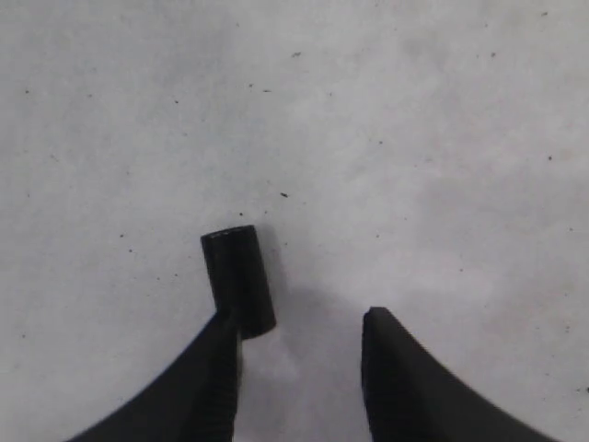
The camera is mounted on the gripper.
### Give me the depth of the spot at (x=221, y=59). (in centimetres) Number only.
15.1

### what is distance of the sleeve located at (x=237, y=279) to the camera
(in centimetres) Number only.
14.0

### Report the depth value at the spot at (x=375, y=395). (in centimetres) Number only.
10.0

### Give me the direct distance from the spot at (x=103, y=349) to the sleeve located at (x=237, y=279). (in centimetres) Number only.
6.1

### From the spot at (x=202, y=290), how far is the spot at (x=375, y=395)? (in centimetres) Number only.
7.7

